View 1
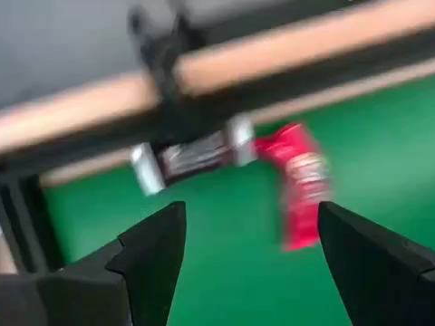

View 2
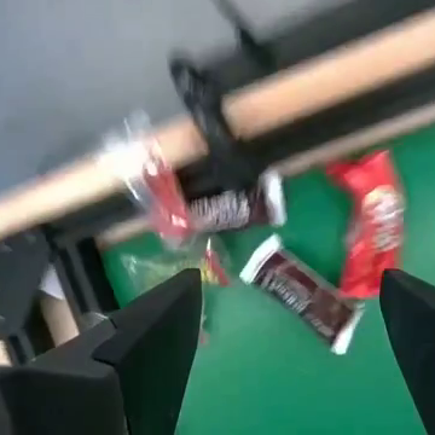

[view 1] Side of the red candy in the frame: right.
